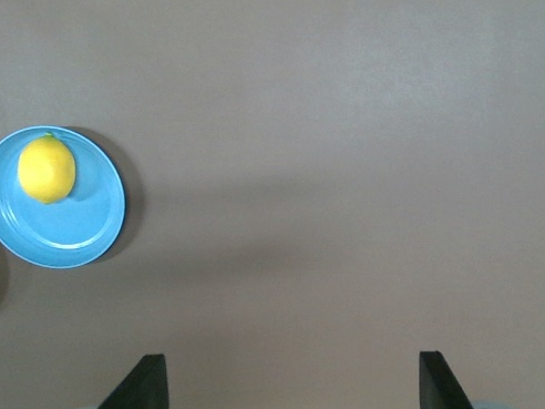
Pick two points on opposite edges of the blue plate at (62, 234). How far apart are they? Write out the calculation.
True span ≈ 19.8 cm
Edge pixels: (52, 126), (52, 267)
Span in the image = 267 - 126 = 141 px
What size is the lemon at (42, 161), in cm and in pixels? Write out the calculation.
True span ≈ 7.9 cm
Edge pixels: (33, 141), (59, 198)
Span in the image = √((59 - 33)² + (198 - 141)²) = 63 px
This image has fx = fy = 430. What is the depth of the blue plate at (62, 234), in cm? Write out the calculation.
Depth = focal length · true span / span in the image = 430 · 19.8 / 141 = 60.4 cm
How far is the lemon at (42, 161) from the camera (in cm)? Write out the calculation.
Depth = focal length · true span / span in the image = 430 · 7.9 / 63 = 53.9 cm
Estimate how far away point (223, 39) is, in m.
0.56
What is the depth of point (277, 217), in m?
0.61
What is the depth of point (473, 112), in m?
0.58
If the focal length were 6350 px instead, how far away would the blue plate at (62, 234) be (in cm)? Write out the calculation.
Depth = focal length · true span / span in the image = 6350 · 19.8 / 141 = 891.7 cm
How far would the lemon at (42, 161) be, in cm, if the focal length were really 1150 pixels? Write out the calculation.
Depth = focal length · true span / span in the image = 1150 · 7.9 / 63 = 144.2 cm
